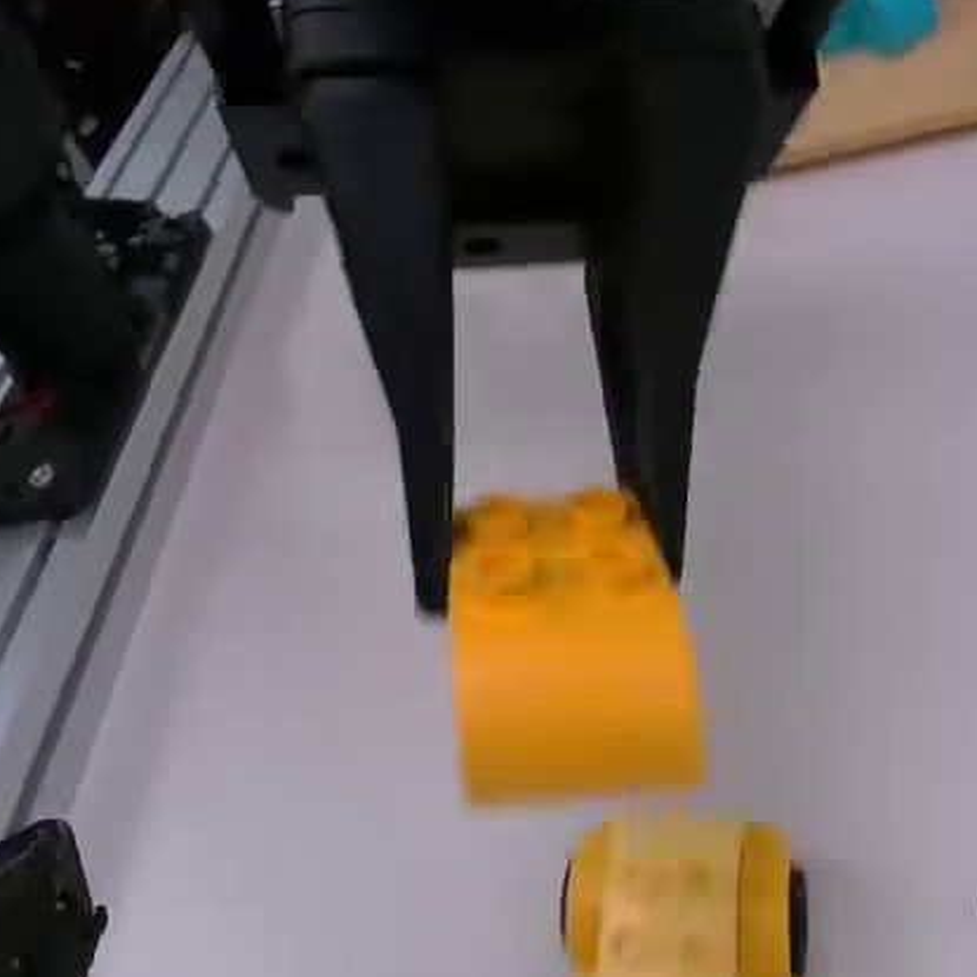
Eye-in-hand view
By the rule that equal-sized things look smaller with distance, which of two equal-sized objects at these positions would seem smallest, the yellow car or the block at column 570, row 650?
The yellow car.
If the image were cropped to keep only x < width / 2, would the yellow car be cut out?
Yes.
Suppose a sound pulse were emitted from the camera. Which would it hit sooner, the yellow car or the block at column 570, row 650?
The block.
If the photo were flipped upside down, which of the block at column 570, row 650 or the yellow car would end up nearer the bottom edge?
The block.
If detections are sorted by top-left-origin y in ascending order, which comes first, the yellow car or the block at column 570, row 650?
The block.
